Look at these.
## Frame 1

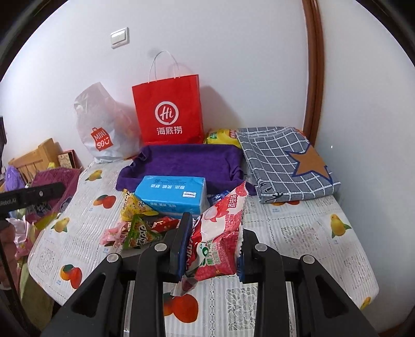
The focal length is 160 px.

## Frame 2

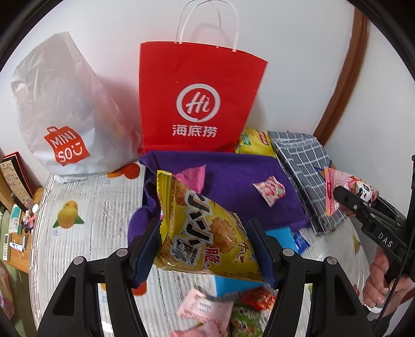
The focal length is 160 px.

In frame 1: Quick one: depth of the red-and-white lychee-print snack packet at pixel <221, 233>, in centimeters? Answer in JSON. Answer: {"estimate_cm": 8.3}
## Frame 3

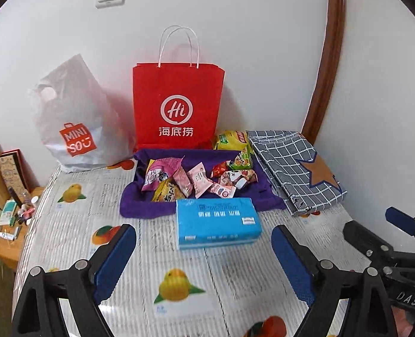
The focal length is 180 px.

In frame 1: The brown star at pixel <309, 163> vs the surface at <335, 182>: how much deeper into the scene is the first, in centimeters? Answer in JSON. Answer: {"estimate_cm": 7.7}
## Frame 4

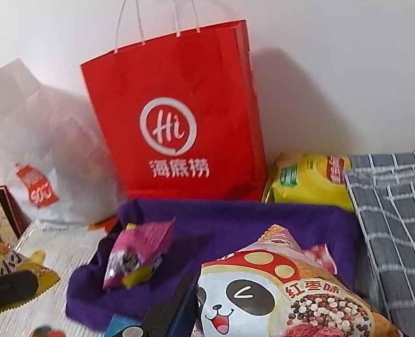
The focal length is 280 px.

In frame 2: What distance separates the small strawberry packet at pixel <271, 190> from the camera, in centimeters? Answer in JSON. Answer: {"estimate_cm": 34.7}
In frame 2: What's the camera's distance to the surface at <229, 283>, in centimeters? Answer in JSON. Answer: {"estimate_cm": 17.8}
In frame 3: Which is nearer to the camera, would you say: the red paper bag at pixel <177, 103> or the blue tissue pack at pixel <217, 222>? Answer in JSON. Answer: {"estimate": "blue tissue pack"}
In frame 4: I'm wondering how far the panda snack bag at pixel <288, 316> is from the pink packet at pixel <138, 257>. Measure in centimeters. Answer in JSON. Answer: {"estimate_cm": 28.9}
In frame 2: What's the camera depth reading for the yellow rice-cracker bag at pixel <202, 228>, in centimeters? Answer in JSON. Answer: {"estimate_cm": 8.0}
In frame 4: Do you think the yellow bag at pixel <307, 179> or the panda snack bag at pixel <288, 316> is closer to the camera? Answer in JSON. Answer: {"estimate": "panda snack bag"}
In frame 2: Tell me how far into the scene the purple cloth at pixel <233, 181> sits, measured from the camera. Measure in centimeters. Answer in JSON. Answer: {"estimate_cm": 37.0}
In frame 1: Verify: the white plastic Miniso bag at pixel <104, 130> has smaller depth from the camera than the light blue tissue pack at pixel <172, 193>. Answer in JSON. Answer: {"estimate": false}
